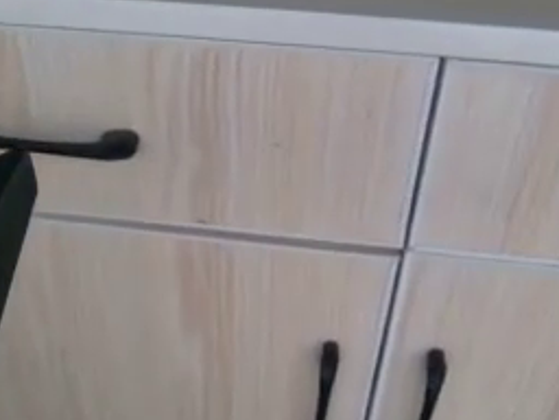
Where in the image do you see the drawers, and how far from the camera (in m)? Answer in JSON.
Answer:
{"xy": [226, 132], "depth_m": 0.389}

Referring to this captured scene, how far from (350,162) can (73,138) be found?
0.513 ft

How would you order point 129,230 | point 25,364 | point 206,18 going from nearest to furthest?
1. point 206,18
2. point 129,230
3. point 25,364

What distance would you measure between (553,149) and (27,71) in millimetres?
283

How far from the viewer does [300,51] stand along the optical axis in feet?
1.16

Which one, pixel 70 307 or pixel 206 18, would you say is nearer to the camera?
pixel 206 18

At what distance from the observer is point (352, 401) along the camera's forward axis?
549 millimetres

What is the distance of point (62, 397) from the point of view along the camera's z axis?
57.2 cm

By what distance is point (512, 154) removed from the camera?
38.9 cm

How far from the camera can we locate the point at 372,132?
38.4 centimetres

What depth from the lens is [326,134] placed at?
0.39m

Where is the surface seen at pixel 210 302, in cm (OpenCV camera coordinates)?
(-4.8, 6.3, 48.7)

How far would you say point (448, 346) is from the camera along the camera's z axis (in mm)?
502

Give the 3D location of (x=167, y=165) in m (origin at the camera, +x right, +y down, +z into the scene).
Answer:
(-0.065, -0.026, 0.408)

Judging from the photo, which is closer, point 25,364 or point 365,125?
point 365,125

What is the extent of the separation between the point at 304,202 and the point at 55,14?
17.1 centimetres

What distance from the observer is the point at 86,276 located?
0.48 metres

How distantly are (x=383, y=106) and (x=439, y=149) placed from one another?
4.3 cm
